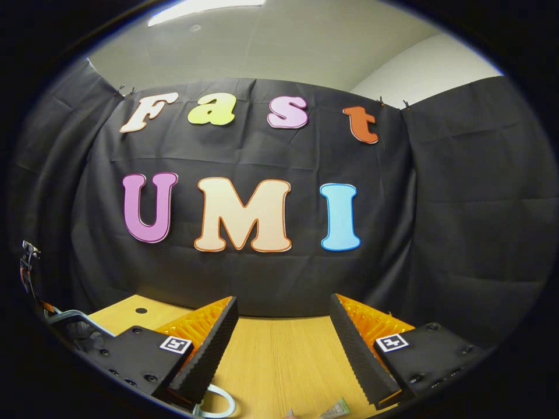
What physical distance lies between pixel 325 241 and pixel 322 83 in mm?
2284

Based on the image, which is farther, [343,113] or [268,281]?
[343,113]

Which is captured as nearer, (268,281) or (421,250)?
(268,281)

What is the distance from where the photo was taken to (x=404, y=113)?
890mm

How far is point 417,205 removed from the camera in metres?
0.830

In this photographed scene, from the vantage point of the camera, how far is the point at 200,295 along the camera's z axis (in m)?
0.620

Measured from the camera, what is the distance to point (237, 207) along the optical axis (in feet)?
2.228

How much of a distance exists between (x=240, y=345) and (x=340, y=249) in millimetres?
572

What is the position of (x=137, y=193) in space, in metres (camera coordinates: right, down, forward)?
(-0.585, -0.079, 0.601)

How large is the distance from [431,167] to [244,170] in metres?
0.964

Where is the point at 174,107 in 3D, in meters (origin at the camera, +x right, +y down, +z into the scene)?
(-0.533, -0.591, 0.701)

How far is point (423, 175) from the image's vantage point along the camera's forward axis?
0.795m

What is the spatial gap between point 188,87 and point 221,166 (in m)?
0.657

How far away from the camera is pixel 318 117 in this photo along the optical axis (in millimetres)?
801

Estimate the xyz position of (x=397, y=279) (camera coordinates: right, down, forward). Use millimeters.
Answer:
(643, 430, 800)

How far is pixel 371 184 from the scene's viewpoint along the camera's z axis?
0.793 metres

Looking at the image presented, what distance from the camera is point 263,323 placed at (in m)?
0.610

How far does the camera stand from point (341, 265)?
0.716m

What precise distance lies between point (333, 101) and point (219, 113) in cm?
60.3

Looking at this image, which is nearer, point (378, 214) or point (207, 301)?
point (207, 301)

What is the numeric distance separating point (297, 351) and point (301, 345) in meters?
0.041
